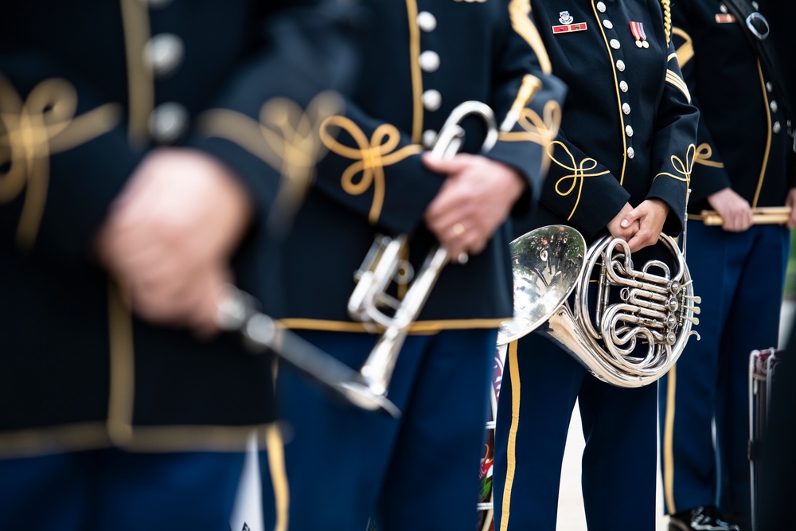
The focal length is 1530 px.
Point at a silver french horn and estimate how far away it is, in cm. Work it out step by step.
Location: (610, 319)
Opposite edges: (512, 267), (698, 338)
Size in the image = √((698 - 512)² + (338 - 267)²) = 199 px
Physical size ≈ 45.7 cm
Depth = focal length · physical size / size in the image = 1530 · 45.7 / 199 = 351.4 cm
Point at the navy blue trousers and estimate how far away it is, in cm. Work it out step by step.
Location: (719, 366)
Opposite edges: (696, 505), (751, 228)
Size in the image = √((751 - 696)² + (505 - 228)²) = 282 px
Physical size ≈ 79.1 cm
Depth = focal length · physical size / size in the image = 1530 · 79.1 / 282 = 429.2 cm
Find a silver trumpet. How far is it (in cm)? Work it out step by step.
Location: (398, 268)
Opposite edges: (362, 380), (472, 101)
Size in the image = √((472 - 362)² + (380 - 101)²) = 300 px
Physical size ≈ 53.1 cm
Depth = focal length · physical size / size in the image = 1530 · 53.1 / 300 = 270.8 cm
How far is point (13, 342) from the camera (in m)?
2.212
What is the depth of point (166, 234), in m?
2.136
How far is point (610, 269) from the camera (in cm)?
351.8
